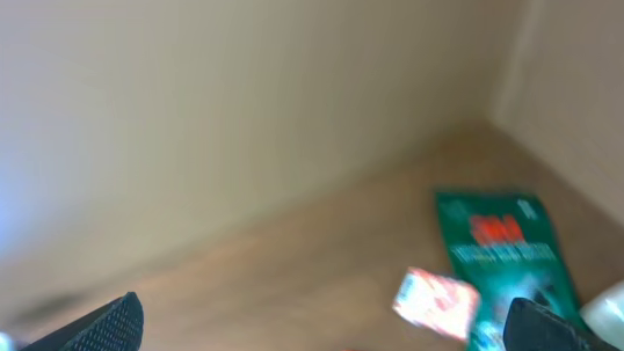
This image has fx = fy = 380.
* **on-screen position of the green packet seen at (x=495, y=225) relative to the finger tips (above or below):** Above.
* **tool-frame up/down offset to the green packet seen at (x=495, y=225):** 18.5 centimeters down.
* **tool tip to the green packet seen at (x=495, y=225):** 44.8 centimeters.
